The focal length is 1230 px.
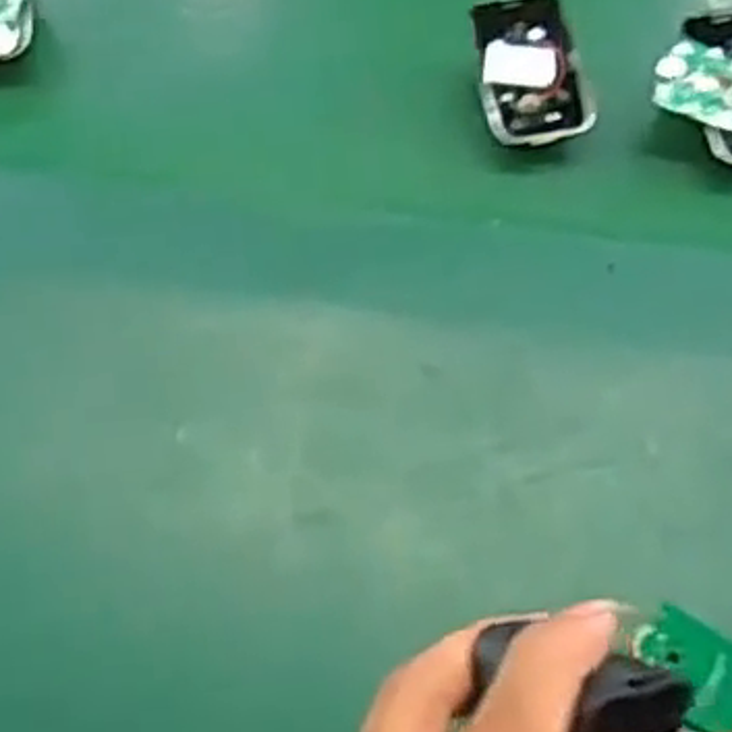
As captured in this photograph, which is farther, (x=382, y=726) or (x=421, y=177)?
(x=421, y=177)

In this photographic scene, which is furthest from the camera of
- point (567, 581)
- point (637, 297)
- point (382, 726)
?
point (637, 297)

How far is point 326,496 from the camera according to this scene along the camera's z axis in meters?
0.481

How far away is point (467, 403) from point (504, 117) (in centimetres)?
13.5

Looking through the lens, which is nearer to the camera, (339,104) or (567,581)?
(567,581)

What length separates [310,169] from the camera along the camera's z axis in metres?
0.547

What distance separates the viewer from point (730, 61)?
53.5 centimetres

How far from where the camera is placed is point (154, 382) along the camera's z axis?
50.3 cm

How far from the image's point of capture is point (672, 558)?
46.8 centimetres

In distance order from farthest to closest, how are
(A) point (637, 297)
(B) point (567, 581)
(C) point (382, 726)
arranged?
(A) point (637, 297) > (B) point (567, 581) > (C) point (382, 726)

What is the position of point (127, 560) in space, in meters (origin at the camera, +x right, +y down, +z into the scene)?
(-0.092, 0.074, 0.478)

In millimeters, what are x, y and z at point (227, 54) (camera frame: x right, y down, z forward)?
(-69, -155, 598)

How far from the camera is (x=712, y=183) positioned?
557mm

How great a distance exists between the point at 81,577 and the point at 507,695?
0.240 m

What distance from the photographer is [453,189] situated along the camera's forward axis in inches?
21.07

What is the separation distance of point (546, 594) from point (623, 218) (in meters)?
0.168

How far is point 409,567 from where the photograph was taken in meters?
0.467

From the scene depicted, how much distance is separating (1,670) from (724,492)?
0.905 feet

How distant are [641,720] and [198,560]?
210mm

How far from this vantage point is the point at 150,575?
1.562 feet

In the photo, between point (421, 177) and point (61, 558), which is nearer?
point (61, 558)

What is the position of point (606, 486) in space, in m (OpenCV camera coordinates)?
(0.087, 0.043, 0.479)

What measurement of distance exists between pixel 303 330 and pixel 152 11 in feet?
0.791
